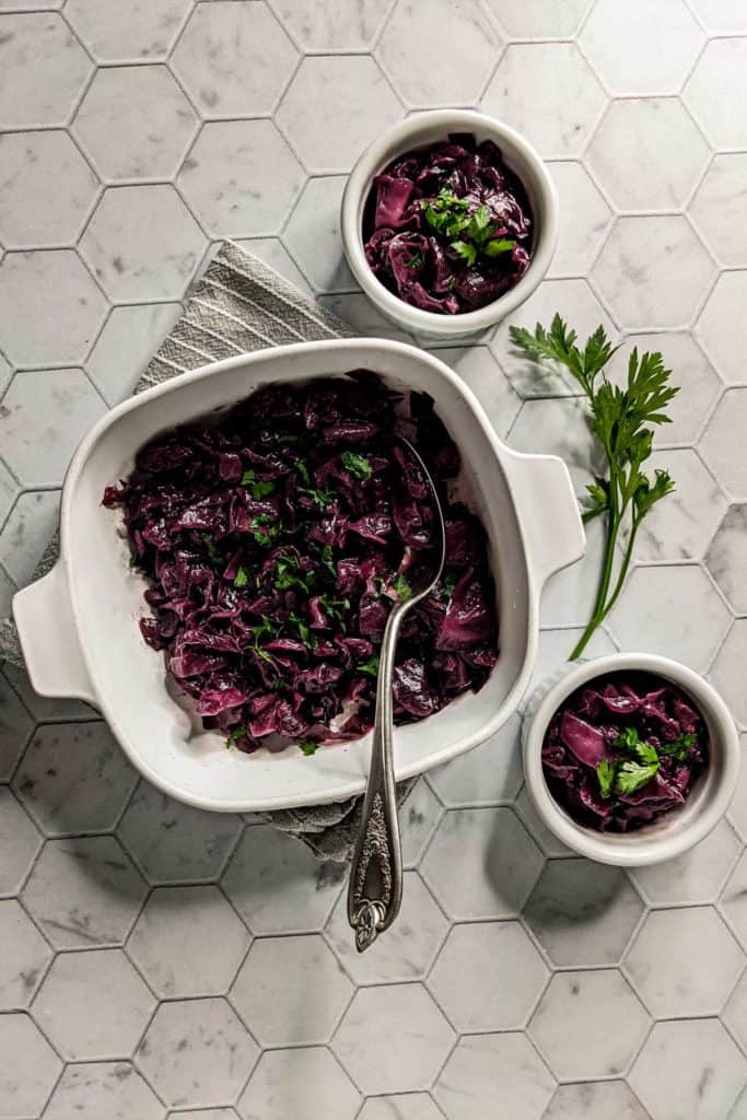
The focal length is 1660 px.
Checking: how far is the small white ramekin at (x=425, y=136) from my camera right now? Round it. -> Looks like 69 cm.
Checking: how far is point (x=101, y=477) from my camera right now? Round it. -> Looks like 65 cm.
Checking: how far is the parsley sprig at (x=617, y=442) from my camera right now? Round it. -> Looks like 71 cm.
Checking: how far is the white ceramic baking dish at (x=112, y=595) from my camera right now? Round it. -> Looks like 66 cm.
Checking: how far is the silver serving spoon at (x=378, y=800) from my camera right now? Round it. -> Looks like 64 cm.
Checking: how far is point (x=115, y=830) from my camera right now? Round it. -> Looks like 74 cm.
